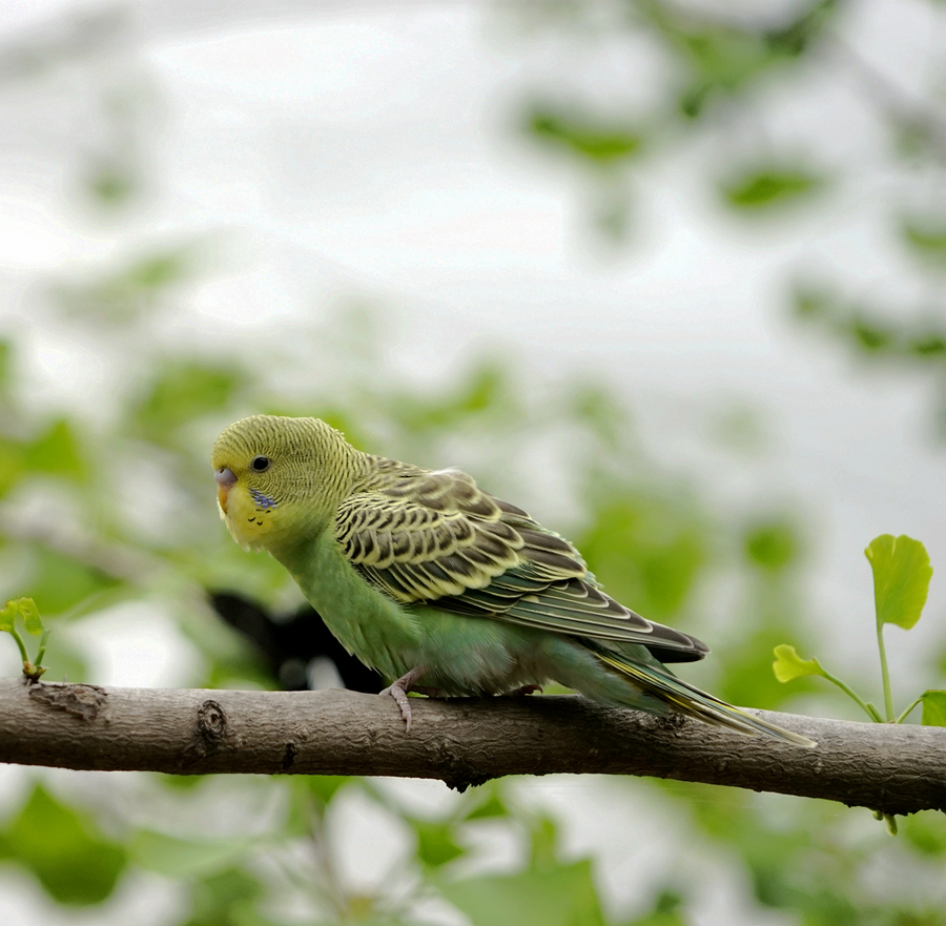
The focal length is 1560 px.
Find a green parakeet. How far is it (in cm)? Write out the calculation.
Location: (447, 579)
Endpoints: (211, 457), (813, 743)
Span in the image = sqrt((813 - 211)^2 + (743 - 457)^2) = 666 px
Actual span ≈ 17.5 cm
Distance = focal length * actual span / span in the image = 1560 * 17.5 / 666 = 41.0 cm
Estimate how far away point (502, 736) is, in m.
0.376
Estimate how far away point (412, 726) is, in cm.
37.0
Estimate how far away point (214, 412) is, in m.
0.595
